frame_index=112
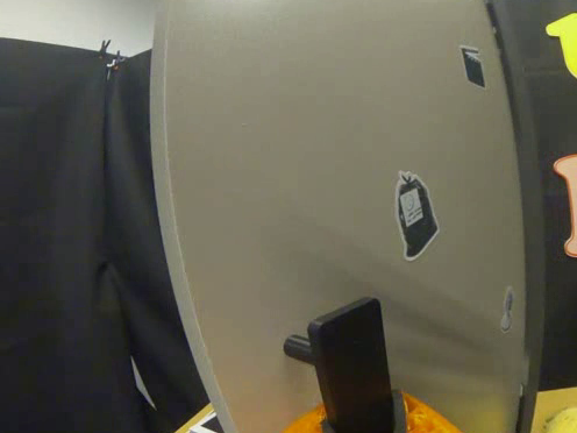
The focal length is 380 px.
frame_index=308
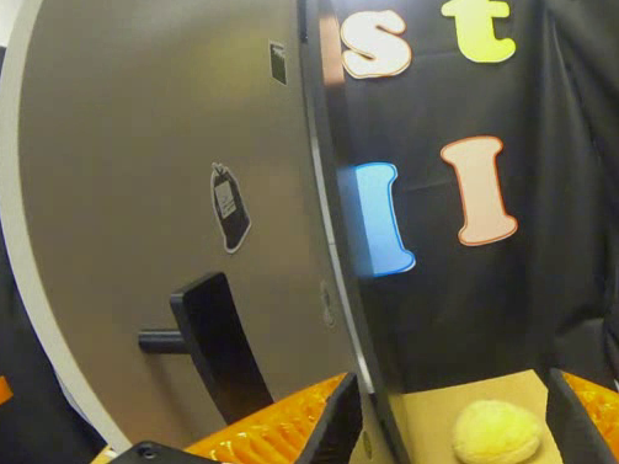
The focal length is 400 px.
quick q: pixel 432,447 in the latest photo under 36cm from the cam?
nope
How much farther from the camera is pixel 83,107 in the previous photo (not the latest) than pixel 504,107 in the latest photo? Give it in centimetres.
21.1cm
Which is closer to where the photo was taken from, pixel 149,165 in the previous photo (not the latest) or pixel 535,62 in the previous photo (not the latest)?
pixel 535,62 in the previous photo (not the latest)
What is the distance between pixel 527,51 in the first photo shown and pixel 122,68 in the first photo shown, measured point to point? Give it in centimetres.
136.1cm
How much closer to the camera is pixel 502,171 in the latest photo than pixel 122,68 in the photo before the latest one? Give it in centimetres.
27.9cm
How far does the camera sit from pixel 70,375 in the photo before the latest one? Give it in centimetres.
89.3cm
